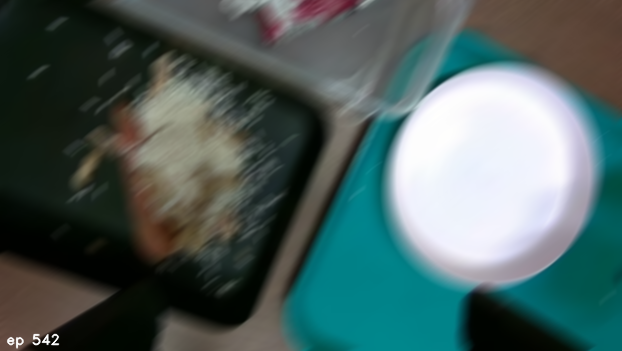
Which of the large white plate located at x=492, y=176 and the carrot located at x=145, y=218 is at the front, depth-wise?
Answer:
The carrot.
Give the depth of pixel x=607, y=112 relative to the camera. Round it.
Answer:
Roughly 0.34 m.
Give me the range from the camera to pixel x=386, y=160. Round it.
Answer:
Roughly 0.33 m.
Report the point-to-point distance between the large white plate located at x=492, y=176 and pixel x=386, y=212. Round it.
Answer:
Roughly 0.10 m.
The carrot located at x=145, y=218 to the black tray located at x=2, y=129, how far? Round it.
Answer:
Roughly 0.13 m.
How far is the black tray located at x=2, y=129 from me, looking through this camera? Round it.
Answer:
Roughly 0.30 m.
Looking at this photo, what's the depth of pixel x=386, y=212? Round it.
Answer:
Roughly 0.34 m.
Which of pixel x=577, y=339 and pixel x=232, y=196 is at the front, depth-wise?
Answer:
Pixel x=232, y=196.
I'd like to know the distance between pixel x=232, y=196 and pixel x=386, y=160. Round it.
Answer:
Roughly 0.13 m.
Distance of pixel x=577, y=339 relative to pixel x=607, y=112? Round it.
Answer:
Roughly 0.22 m.
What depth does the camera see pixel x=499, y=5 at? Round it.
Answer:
Roughly 0.33 m.
